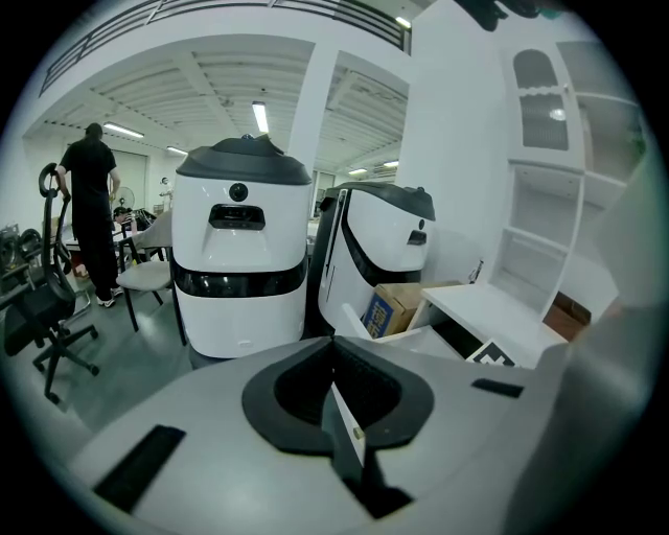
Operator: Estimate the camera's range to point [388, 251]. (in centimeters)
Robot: 68.4 centimeters
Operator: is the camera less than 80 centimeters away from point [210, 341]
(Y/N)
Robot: Y
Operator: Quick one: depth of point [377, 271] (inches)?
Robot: 28.1 inches
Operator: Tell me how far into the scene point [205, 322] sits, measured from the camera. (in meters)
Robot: 0.478 meters
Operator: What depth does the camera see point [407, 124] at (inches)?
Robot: 43.3 inches
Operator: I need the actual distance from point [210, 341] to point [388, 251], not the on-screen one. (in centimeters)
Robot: 84.7 centimeters
